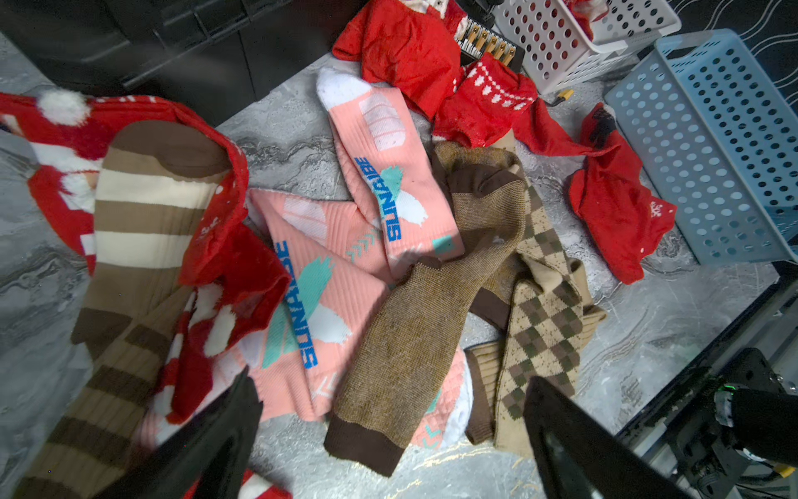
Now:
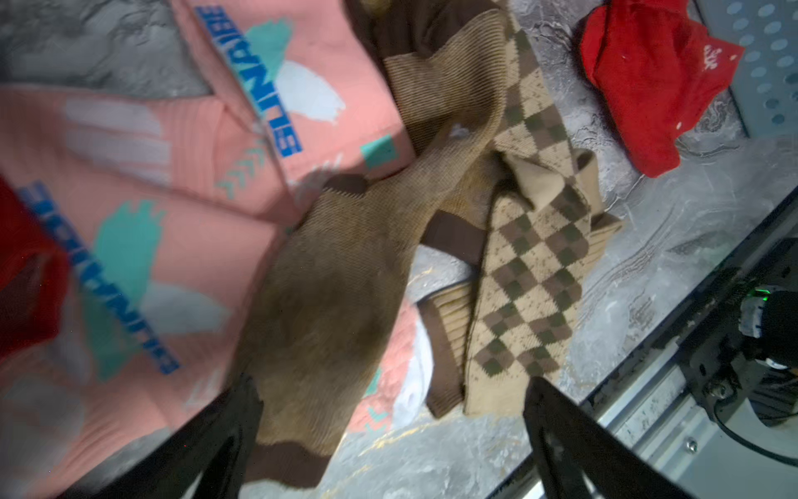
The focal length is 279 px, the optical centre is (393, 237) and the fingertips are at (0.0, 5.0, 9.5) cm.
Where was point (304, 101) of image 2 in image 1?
[407, 212]
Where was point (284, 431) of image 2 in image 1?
[377, 422]
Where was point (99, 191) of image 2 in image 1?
[307, 249]
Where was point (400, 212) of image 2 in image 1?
[462, 282]
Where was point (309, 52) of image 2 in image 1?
[411, 185]
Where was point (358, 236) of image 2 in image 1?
[435, 294]
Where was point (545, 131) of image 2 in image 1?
[548, 244]
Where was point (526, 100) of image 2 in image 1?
[535, 224]
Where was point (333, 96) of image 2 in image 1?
[422, 210]
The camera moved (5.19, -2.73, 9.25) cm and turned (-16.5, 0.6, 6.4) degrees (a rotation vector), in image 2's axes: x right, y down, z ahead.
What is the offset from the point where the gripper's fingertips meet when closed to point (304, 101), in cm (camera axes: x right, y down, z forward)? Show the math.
In image 1: (407, 212)
Lens distortion: small
With the camera's turn undone = (407, 212) rotated by (16.5, -0.6, -6.4) degrees = (397, 125)
Parallax in x = 397 − 304 = 93 px
Pixels from centre = 397 − 393 = 4 px
Depth = (focal length × move right − pixels from centre × move ahead) / parallax = (279 × 5.19 − 4 × 9.25) / 93 = (1448.01 − 37) / 93 = 1411.01 / 93 = 15.2 cm
Right of the camera ≈ -4.8 cm
Down from the camera ≈ -6.9 cm
From the fingertips = (right, down, depth) − fingertips = (-4.8, -6.9, 15.2) − (0.0, 5.0, 9.5) = (-4.8, -11.9, 5.7) cm
If I closed now, would that point be between the fingertips? no
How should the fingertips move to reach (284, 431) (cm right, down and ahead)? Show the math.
In image 1: (377, 422)
Lens distortion: small
With the camera's turn undone = (377, 422) rotated by (16.5, -0.6, -6.4) degrees = (390, 323)
Parallax in y = 323 − 431 = -108 px
Pixels from centre = 323 − 237 = 86 px
Depth = (focal length × move down − pixels from centre × move ahead) / parallax = (279 × (-2.73) − 86 × 9.25) / (-108) = (-761.67 − 795.5) / (-108) = -1557.17 / (-108) = 14.4 cm
Right of the camera ≈ -5.6 cm
Down from the camera ≈ 9.4 cm
From the fingertips = (right, down, depth) − fingertips = (-5.6, 9.4, 14.4) − (0.0, 5.0, 9.5) = (-5.6, 4.4, 4.9) cm
If I closed now, would that point be between the fingertips? no
